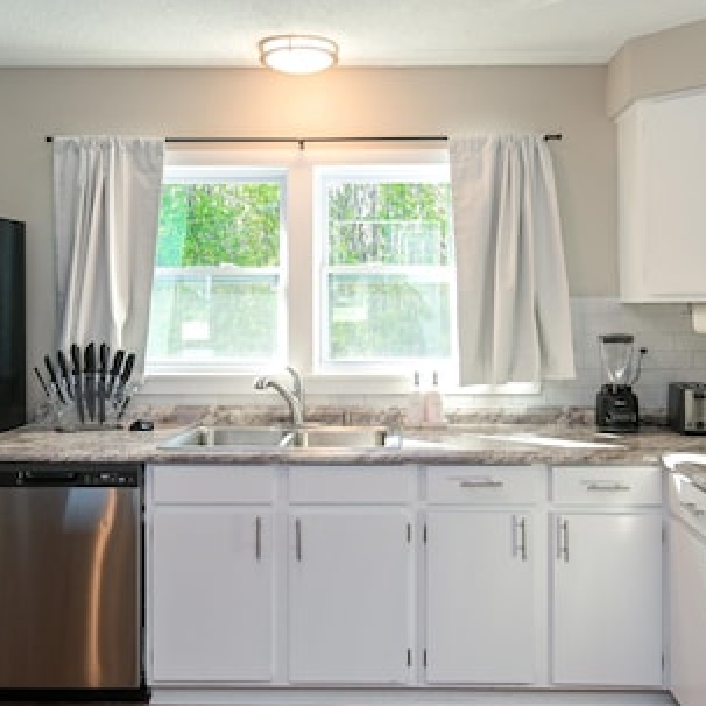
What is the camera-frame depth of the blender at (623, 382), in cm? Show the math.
Edges: (623, 332), (618, 433)
True size across the view ≈ 37.5 cm
Size in pixels = √((623 − 618)² + (433 − 332)²) = 101 px
Focal length ≈ 1200 px
Depth = focal length × true size ÷ size in pixels = 1200 × 37.5 ÷ 101 = 445.5 cm
